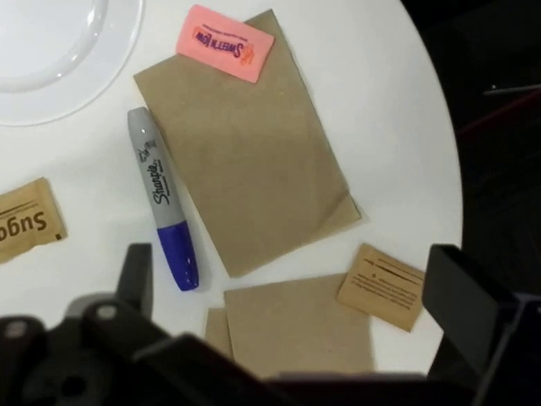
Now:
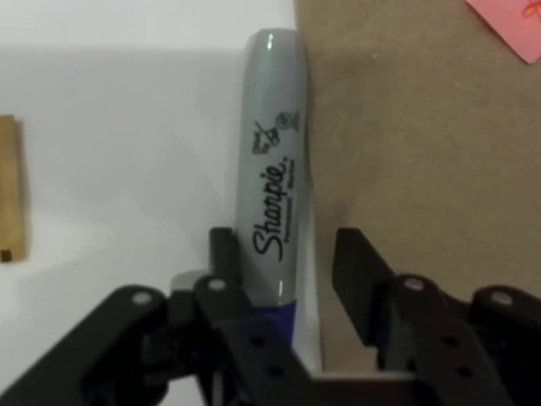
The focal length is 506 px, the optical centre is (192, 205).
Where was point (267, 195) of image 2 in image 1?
[152, 178]
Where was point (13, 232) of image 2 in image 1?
[58, 225]
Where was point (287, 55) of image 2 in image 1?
[142, 117]
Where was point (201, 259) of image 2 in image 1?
[140, 214]
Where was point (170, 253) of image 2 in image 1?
[126, 216]
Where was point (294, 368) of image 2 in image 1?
on the gripper
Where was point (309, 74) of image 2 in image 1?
[157, 120]
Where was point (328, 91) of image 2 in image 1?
[168, 125]
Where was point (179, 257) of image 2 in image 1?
[130, 216]
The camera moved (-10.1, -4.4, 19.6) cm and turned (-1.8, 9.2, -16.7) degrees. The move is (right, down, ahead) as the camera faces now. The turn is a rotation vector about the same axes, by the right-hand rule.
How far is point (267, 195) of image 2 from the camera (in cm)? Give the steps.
Same point in image 1: (152, 178)
Lens distortion: small
Without the rotation = (152, 178) rotated by (1.8, -9.2, 16.7) degrees = (82, 139)
Parallax in x = 82 - 267 = -185 px
Pixels from centre = 82 - 192 = -110 px
Depth = (focal length * move right - pixels from centre * move ahead) / parallax = (506 * (-10.1) - (-110) * 19.6) / (-185) = (-5110.6 - (-2156)) / (-185) = -2954.6 / (-185) = 16.0 cm
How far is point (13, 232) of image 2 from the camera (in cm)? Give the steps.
Same point in image 1: (58, 225)
Lens distortion: small
Without the rotation = (58, 225) rotated by (1.8, -9.2, 16.7) degrees = (-30, 156)
Parallax in y = 156 - 232 = -76 px
Pixels from centre = 156 - 205 = -49 px
Depth = (focal length * move down - pixels from centre * move ahead) / parallax = (506 * (-4.4) - (-49) * 19.6) / (-76) = (-2226.4 - (-960.4)) / (-76) = -1266 / (-76) = 16.7 cm
